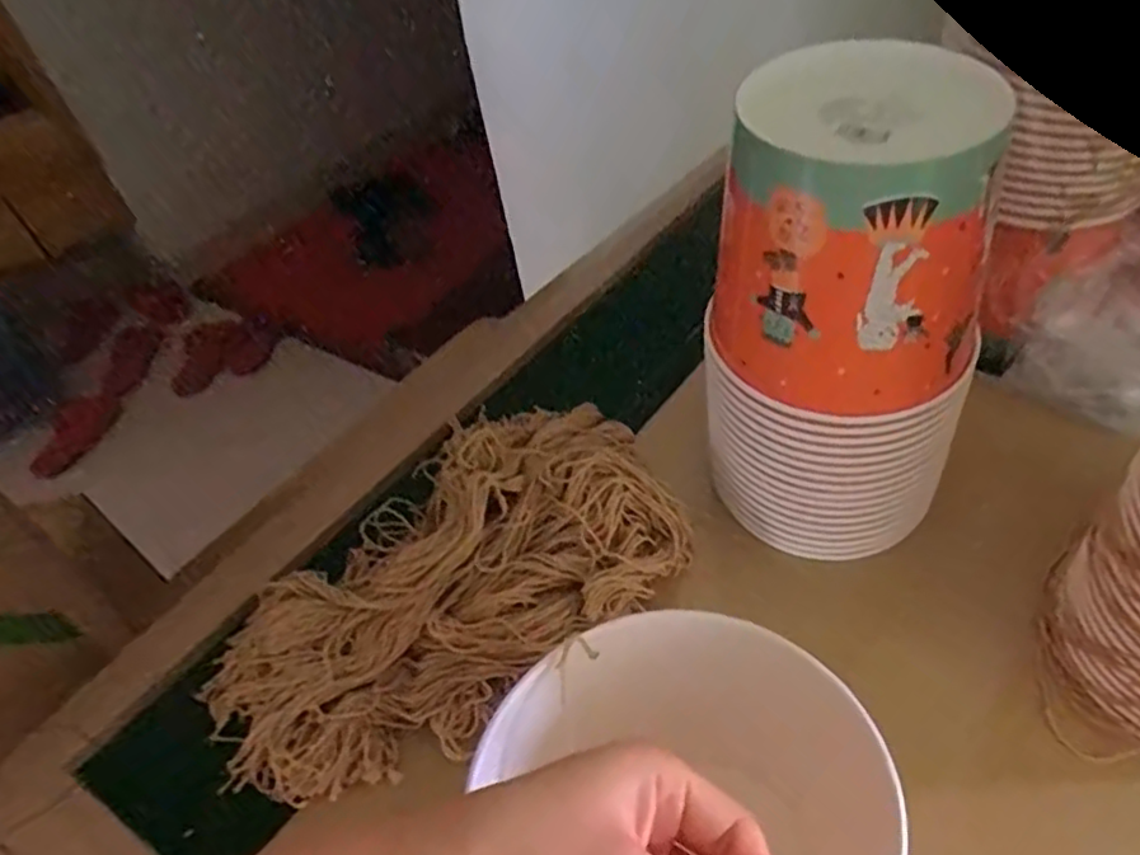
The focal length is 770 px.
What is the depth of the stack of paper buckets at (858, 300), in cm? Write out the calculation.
Opposite edges: (883, 40), (810, 560)
Real size: about 29.7 cm
Size in the image = sqrt((883 - 810)^2 + (560 - 40)^2) = 525 px
Distance from the camera = focal length * real size / size in the image = 770 * 29.7 / 525 = 43.6 cm
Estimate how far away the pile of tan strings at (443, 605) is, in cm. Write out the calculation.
Opposite edges: (227, 788), (635, 446)
Real size: about 33.1 cm
Size in the image = sqrt((635 - 227)^2 + (788 - 446)^2) = 532 px
Distance from the camera = focal length * real size / size in the image = 770 * 33.1 / 532 = 47.9 cm
